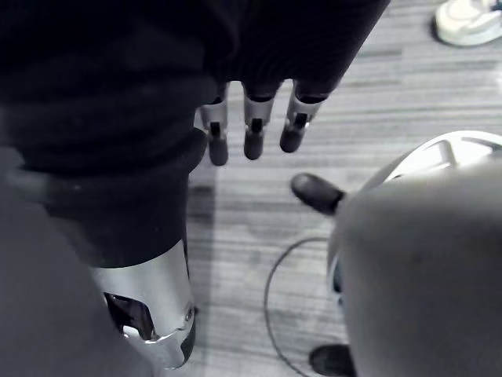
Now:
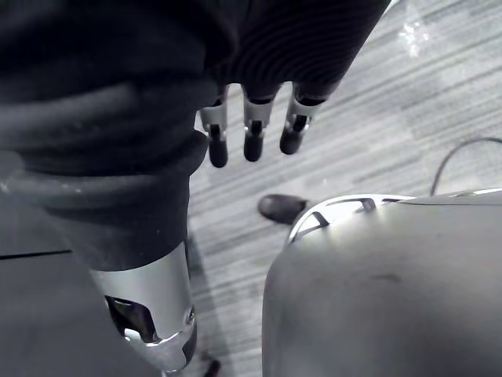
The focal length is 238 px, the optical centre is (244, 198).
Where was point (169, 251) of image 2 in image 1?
on the gripper
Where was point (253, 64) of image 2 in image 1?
on the gripper
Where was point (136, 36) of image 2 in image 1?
on the gripper
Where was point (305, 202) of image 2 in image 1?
[343, 192]
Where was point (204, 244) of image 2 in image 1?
[227, 196]
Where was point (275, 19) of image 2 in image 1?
on the gripper
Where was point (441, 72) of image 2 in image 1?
out of view
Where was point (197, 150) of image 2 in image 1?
on the gripper
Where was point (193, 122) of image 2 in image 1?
on the gripper
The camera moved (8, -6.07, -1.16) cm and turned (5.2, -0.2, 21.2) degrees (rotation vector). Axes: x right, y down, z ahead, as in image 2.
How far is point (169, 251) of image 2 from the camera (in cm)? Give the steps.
In image 1: it moves with the camera, so can't triangulate
Depth ≈ 7.3 cm
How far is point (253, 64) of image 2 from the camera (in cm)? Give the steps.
In image 1: it moves with the camera, so can't triangulate
Depth ≈ 8.0 cm
